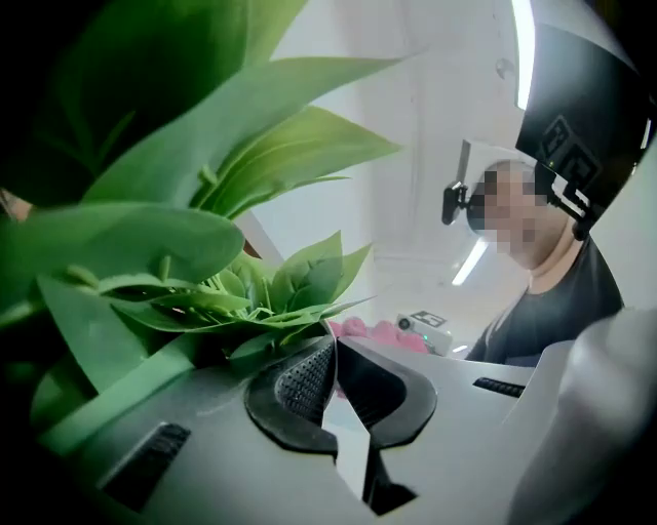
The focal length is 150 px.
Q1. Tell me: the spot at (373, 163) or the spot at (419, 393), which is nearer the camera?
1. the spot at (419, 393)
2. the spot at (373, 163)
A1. 1

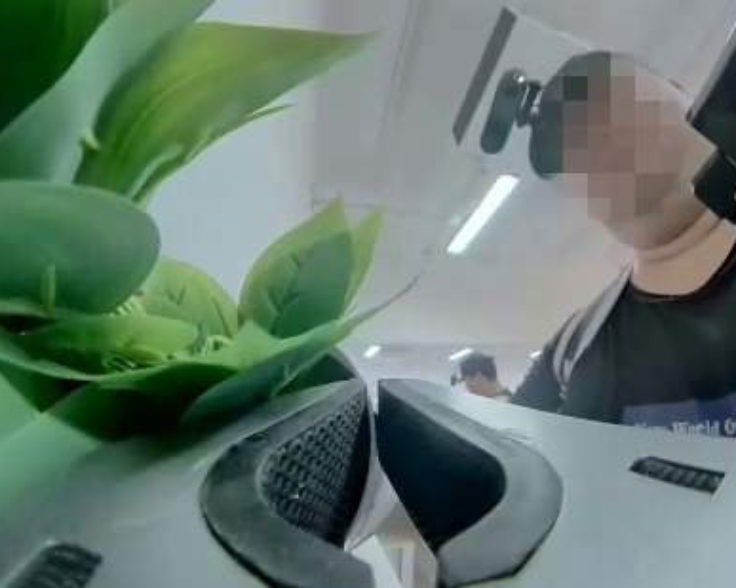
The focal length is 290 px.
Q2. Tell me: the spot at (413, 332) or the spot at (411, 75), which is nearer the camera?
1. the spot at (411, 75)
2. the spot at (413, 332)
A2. 1

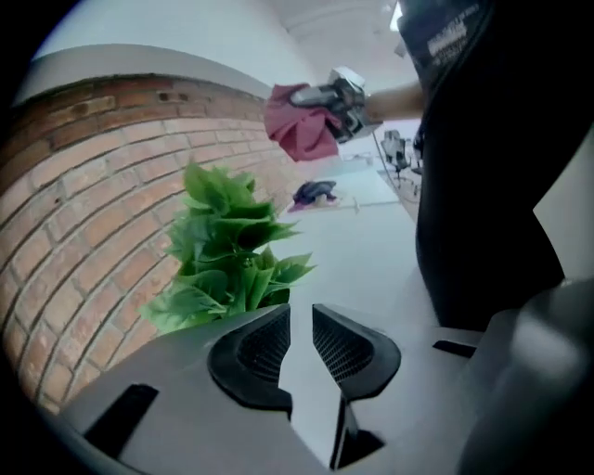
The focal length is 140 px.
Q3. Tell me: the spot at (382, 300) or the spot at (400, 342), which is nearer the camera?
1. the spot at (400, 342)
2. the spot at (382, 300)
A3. 1

